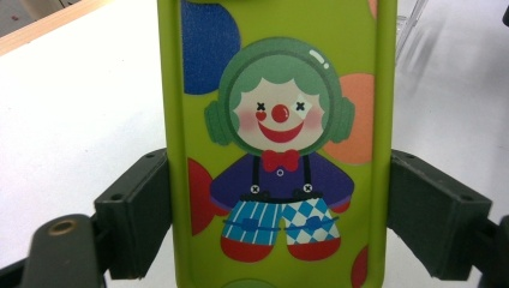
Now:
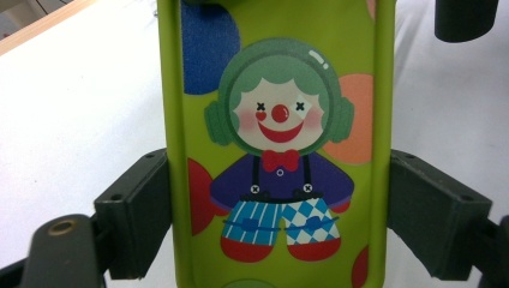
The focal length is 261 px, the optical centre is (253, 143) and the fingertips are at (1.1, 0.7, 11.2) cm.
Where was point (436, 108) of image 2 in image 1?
[451, 112]
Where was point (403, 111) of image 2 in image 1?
[422, 113]
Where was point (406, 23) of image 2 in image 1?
[424, 36]
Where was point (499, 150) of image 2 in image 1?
[507, 152]
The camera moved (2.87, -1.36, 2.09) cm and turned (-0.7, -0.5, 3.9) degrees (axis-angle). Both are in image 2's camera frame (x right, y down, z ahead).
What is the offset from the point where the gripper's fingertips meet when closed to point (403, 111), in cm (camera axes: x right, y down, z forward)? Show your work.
Same point in image 1: (422, 113)
Lens distortion: small
Without the rotation = (422, 113) rotated by (0.7, 0.5, -3.9) degrees = (423, 98)
Parallax in x = 423 - 403 = 20 px
Pixels from centre = 423 - 253 = 170 px
Depth = (focal length * move right - pixels from centre * move ahead) / parallax = (261 * 2.87 - 170 * 2.09) / 20 = (749.07 - 355.3) / 20 = 393.77 / 20 = 19.7 cm
Right of the camera ~ 11.5 cm
Down from the camera ~ -2.5 cm
Offset = (right, down, depth) - fingertips = (11.5, -2.5, 19.7) - (1.1, 0.7, 11.2) = (10.4, -3.2, 8.5) cm
If I closed now, would that point be between the fingertips? no
